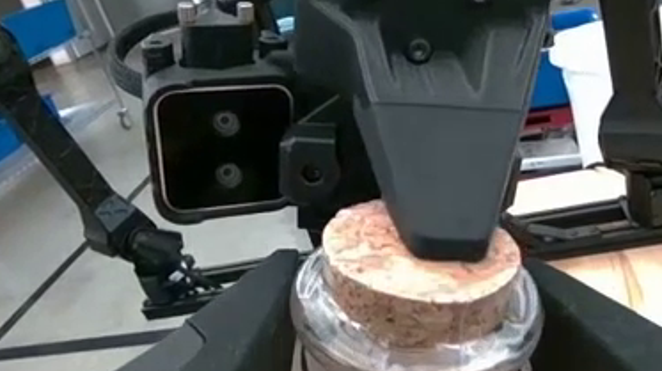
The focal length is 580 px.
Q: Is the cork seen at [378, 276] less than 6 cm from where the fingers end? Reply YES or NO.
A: YES
